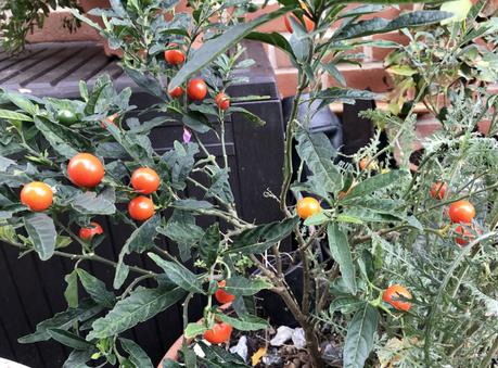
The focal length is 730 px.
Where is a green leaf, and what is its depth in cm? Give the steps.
Pixel: (220, 46)
Endpoints: (168, 87), (286, 8)
Size in pixels = √((286 − 168)² + (87 − 8)²) = 142 px
Physical size ≈ 6.3 cm
Depth = focal length × physical size ÷ size in pixels = 730 × 6.3 ÷ 142 = 32.4 cm
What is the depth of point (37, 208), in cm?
39.4
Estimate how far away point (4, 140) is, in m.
0.431
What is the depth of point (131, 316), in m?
0.407
